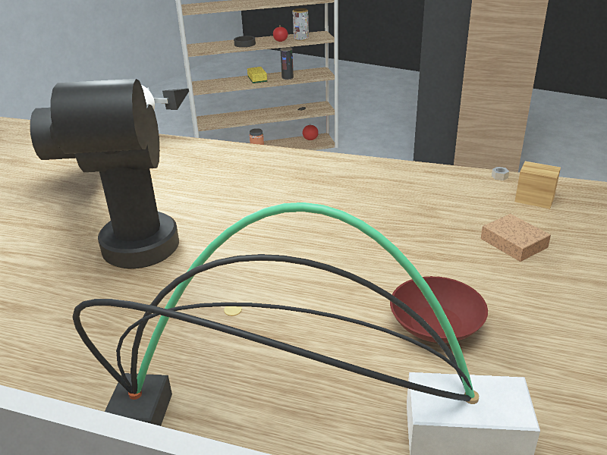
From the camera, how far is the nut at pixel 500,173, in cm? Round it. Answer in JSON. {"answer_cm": 108}
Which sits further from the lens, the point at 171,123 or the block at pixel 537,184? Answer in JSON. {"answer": "point at 171,123"}
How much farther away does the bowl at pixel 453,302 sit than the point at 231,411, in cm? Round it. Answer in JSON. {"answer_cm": 13}
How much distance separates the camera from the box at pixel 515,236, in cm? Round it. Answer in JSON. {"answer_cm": 89}
